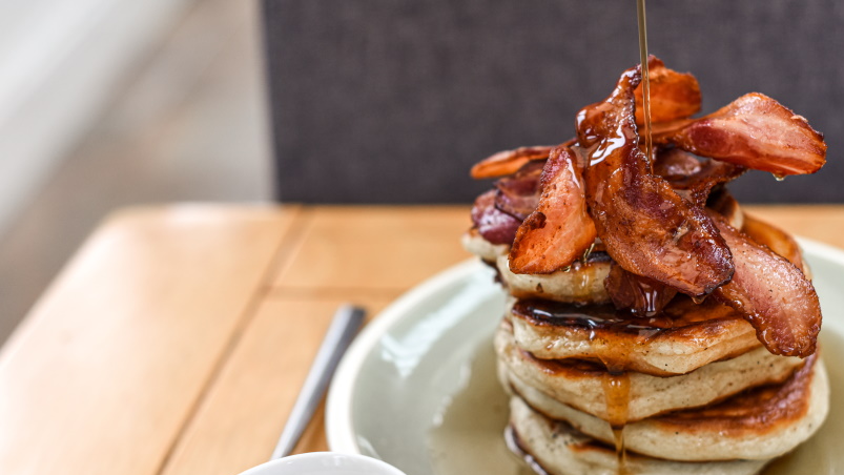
Camera-to-curled bacon slice at (645, 204) range in m? Answer in a sentence.
From the viewpoint of this photo, the curled bacon slice at (645, 204) is 0.502 meters away.
What's the range from the camera to the pancake at (709, 425) in m? Answer in a sentence.
In this image, the depth of the pancake at (709, 425) is roughly 0.529 meters.
Compute the depth of the stack of pancakes in camera coordinates. (in m) Answer in a sentence.
From the lens, the stack of pancakes is about 0.527 meters away.
i need the depth for the spot at pixel (680, 391)
(in m) Answer in a sentence.
The distance between the lens and the spot at pixel (680, 391) is 0.530 meters.
please estimate depth for the spot at pixel (714, 266)
(in m) Answer in a sentence.
Seen from the camera, the spot at pixel (714, 266) lies at a depth of 0.492 meters.
